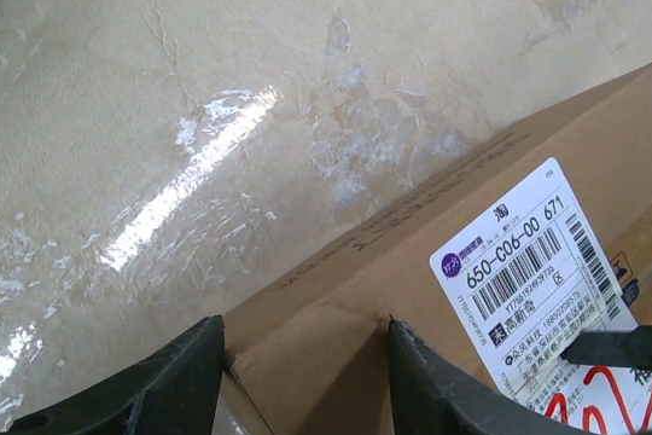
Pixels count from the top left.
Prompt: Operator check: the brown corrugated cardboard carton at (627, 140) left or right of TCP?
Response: right

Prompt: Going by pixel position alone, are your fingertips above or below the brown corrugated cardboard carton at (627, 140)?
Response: below

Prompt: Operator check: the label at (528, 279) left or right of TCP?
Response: right

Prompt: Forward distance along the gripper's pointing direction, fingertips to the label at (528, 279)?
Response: 2.8 centimetres

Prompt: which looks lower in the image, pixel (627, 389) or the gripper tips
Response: pixel (627, 389)

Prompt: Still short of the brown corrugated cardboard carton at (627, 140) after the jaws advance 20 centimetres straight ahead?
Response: no

